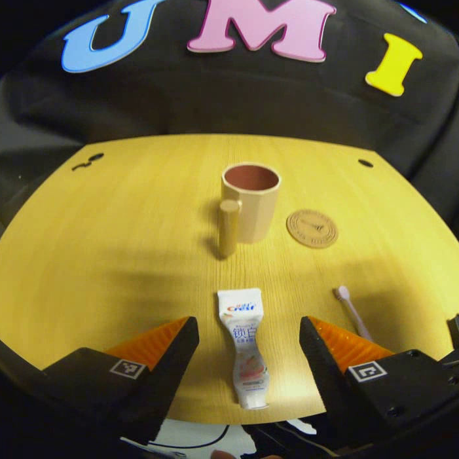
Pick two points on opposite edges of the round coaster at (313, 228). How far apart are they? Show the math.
Real size: about 9.4 cm
Edge pixels: (286, 220), (337, 237)
Apparent size = sqrt((337 - 286)^2 + (237 - 220)^2) = 54 px
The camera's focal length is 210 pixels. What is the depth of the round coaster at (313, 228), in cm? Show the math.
Distance = focal length * real size / apparent size = 210 * 9.4 / 54 = 36.6 cm
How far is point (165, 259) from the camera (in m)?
0.27
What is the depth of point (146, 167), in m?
0.44
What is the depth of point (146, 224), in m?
0.32
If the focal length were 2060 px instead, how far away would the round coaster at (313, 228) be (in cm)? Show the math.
Distance = focal length * real size / apparent size = 2060 * 9.4 / 54 = 358.6 cm
